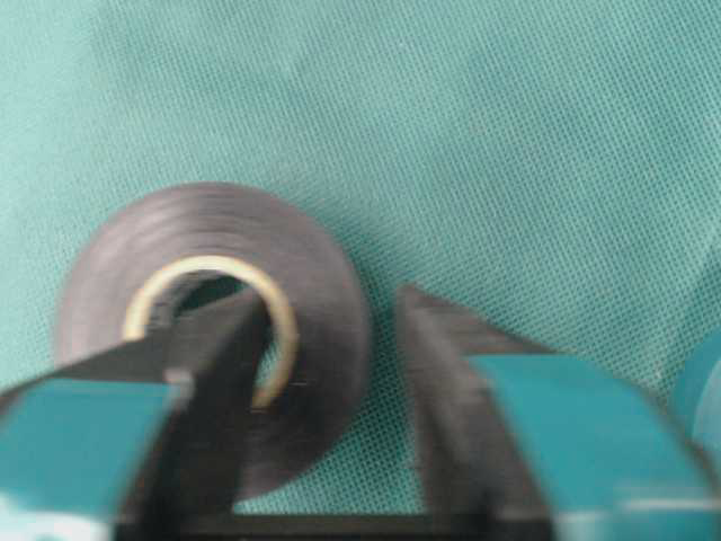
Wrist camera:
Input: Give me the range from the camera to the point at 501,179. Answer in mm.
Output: 179 millimeters.
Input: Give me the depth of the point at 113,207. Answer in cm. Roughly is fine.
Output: 18 centimeters.
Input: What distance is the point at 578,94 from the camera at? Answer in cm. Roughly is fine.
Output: 18 centimeters.
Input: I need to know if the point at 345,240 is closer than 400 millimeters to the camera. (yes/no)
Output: Yes.
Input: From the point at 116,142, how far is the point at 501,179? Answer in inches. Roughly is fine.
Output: 4 inches.
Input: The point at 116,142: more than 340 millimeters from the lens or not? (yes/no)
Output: No.
